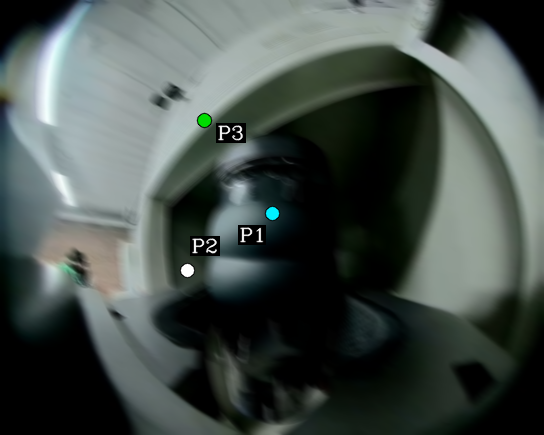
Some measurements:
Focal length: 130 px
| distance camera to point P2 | 13 cm |
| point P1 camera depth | 7 cm |
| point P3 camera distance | 7 cm |
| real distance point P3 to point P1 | 8 cm |
